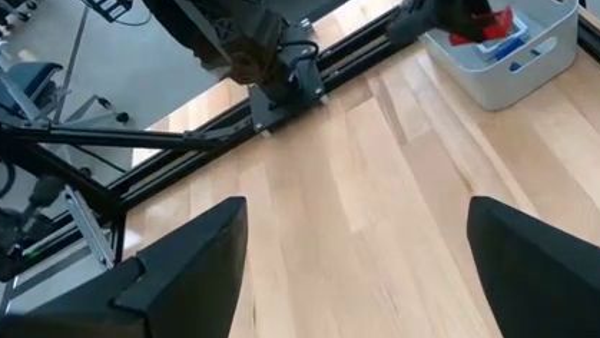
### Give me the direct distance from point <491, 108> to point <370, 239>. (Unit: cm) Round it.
21 centimeters

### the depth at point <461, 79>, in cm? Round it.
53 centimeters

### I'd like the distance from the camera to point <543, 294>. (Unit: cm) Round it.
8 centimeters

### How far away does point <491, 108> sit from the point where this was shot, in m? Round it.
0.53 meters

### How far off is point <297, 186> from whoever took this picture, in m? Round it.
0.63 meters

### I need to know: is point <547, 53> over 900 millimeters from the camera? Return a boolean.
false

